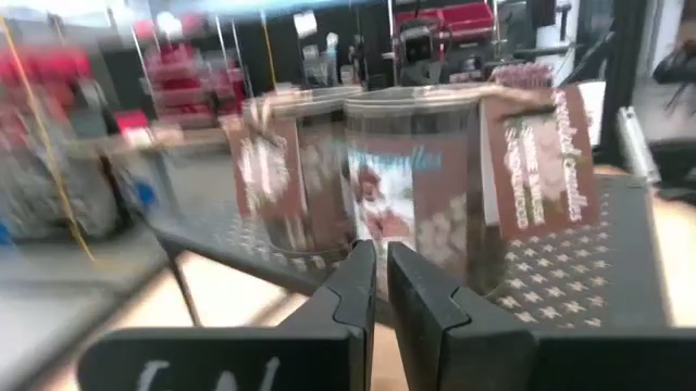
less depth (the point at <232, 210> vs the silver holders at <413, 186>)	The silver holders at <413, 186>.
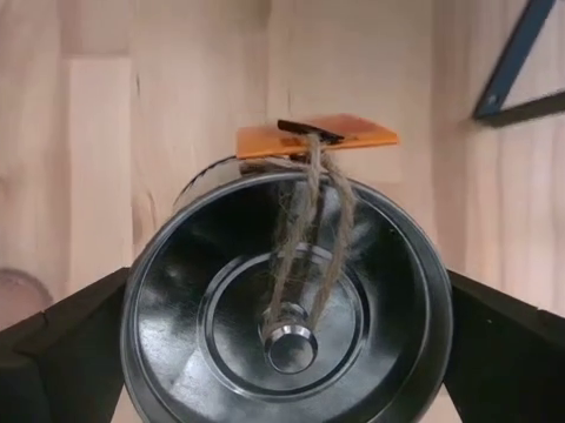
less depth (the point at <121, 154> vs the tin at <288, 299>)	The tin at <288, 299>.
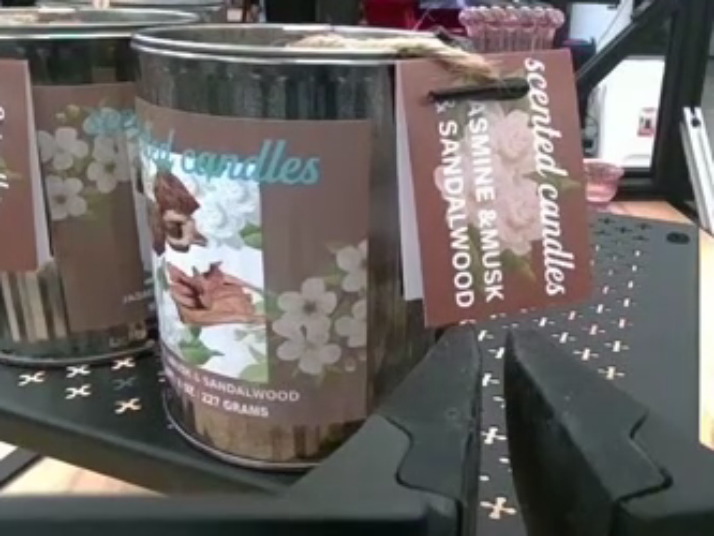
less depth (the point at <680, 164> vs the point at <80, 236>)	The point at <80, 236>.
